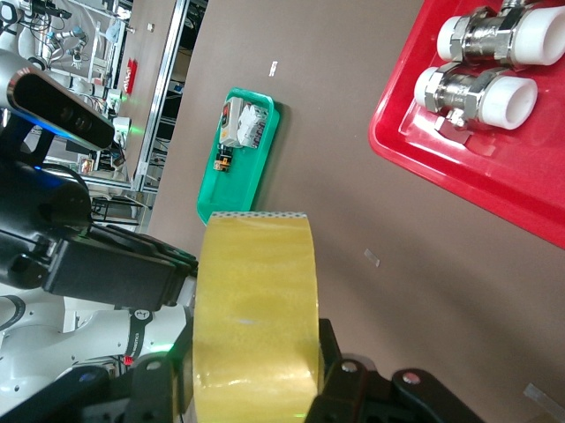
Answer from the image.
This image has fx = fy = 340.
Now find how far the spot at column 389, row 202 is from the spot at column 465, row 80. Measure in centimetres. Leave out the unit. 15.8
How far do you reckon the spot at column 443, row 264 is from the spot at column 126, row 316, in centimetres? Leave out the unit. 78.3
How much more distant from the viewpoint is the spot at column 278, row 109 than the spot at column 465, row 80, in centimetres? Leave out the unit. 37.5
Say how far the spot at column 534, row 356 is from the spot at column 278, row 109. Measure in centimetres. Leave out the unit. 56.2
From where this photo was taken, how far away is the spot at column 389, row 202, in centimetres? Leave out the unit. 41.7
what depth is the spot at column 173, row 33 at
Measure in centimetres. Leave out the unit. 177.1
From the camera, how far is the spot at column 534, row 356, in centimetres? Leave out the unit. 27.3
